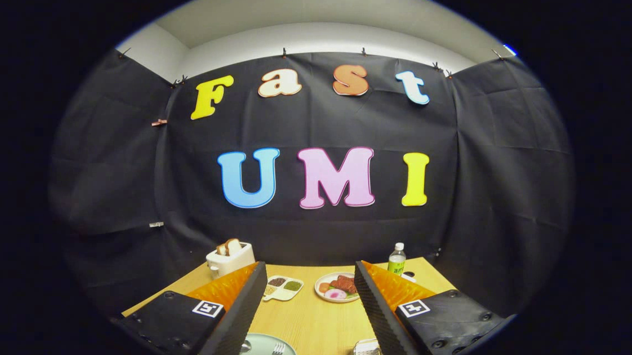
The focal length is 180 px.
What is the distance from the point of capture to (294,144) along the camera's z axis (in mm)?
818

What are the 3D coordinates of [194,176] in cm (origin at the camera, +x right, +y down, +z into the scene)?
(-66.3, -2.1, 83.6)

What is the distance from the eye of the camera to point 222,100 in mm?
821

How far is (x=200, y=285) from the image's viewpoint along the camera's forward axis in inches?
20.20

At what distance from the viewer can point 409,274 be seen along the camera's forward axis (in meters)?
0.583

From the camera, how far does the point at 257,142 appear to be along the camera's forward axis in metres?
0.822

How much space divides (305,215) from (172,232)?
880 millimetres

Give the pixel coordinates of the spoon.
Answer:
[244, 346]

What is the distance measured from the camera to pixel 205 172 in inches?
32.80

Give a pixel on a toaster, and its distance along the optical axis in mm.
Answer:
(232, 260), 564 mm

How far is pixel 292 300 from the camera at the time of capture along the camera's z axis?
492 mm

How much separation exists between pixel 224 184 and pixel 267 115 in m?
0.448

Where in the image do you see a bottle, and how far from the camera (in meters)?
(396, 260), 0.513 meters

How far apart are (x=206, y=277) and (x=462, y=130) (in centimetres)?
159.3

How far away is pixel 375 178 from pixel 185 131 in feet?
3.559

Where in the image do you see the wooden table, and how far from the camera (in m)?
[316, 323], 0.362 m

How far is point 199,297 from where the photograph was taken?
6.7 cm

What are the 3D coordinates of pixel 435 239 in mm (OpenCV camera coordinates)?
(689, 387, 819)

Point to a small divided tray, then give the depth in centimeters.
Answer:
[283, 288], 56.0 centimeters
